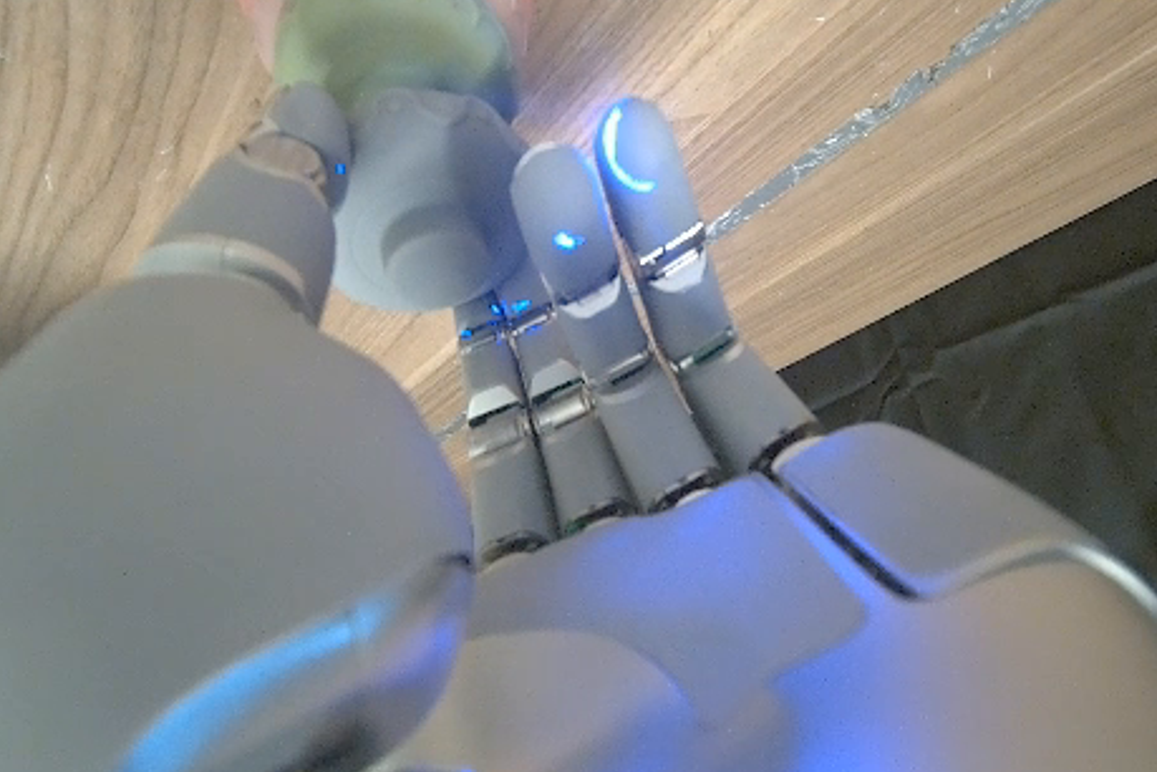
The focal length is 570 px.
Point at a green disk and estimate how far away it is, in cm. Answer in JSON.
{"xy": [391, 36], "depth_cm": 13.3}
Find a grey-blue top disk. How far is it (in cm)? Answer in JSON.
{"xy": [409, 213], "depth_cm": 12.3}
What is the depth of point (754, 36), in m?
0.24
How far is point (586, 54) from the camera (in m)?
0.23
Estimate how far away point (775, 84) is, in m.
0.27
